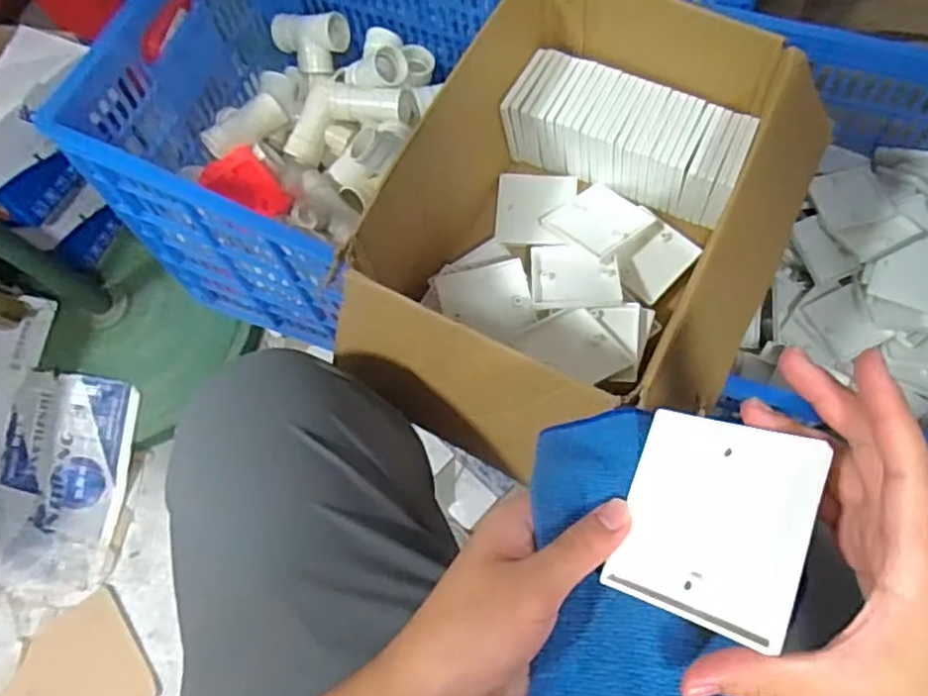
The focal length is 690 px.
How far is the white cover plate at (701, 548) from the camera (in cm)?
29.8
